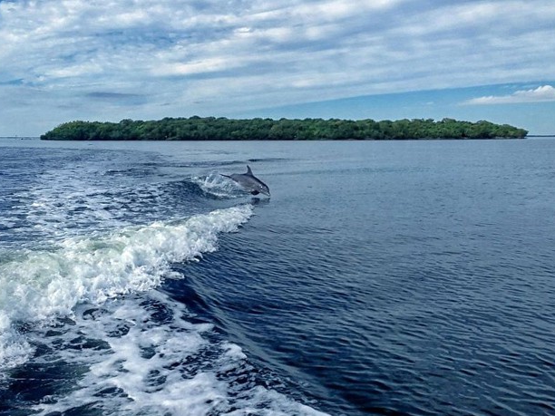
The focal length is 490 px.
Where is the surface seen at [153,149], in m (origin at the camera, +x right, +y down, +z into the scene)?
(-18.65, -8.74, 72.77)

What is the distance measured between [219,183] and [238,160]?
21389 mm

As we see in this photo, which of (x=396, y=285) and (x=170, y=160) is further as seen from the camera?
(x=170, y=160)

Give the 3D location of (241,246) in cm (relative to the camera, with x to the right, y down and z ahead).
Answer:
(-113, 122, 1525)

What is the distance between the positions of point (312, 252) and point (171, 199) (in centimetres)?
1113

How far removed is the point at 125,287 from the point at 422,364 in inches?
253

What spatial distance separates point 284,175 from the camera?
3844 centimetres

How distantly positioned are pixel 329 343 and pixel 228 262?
19.0 ft

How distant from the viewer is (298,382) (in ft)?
22.5

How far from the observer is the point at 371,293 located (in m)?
10.8

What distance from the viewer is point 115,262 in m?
11.7

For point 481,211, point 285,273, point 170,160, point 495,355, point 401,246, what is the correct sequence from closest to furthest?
point 495,355, point 285,273, point 401,246, point 481,211, point 170,160

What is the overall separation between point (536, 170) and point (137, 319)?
44.5 metres

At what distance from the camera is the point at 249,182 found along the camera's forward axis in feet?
88.4

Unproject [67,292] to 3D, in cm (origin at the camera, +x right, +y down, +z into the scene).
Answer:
(-421, 169, 964)

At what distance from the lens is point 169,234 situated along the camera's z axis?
1466 centimetres

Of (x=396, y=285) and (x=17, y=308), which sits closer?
(x=17, y=308)

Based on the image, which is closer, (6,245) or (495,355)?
(495,355)

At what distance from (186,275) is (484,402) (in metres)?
7.38

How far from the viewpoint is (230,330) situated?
28.7ft

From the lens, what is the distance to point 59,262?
35.7 ft

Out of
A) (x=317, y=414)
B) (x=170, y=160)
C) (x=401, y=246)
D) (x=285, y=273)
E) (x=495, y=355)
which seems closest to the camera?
(x=317, y=414)

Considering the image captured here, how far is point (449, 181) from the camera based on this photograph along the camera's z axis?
3493 centimetres
